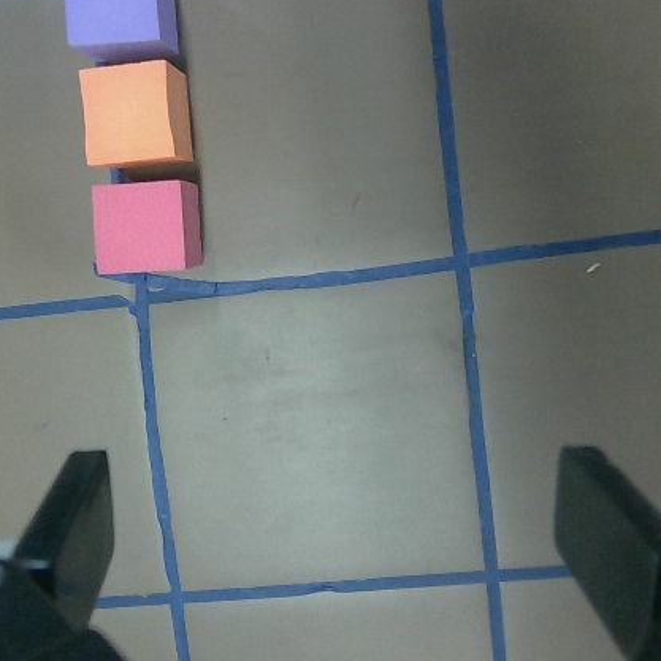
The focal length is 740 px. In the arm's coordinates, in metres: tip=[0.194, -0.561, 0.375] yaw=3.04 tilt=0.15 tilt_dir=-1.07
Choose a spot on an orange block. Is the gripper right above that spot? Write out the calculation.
Orange block: pixel (135, 105)
Spot straight below the gripper: (353, 286)
Gap right in the picture ≈ -0.138 m
Gap up in the picture ≈ 0.124 m
Picture right, in the arm's axes = (cos(yaw), sin(yaw)) = (cos(3.04), sin(3.04)) = (-0.995, 0.101)
Picture up, in the arm's axes = (-sin(yaw), cos(yaw)) = (-0.101, -0.995)
Move = gap right · picture right + gap up · picture up = -0.138 · (-0.995, 0.101) + 0.124 · (-0.101, -0.995) = (0.125, -0.137) m
New position = tip + move = (0.194, -0.561) + (0.125, -0.137) = (0.319, -0.698) m
Length of the move = √(0.125² + (-0.137)²) = 0.185 m
Lined up (within 0.02 m)? 0.185 ≥ 0.02, so no
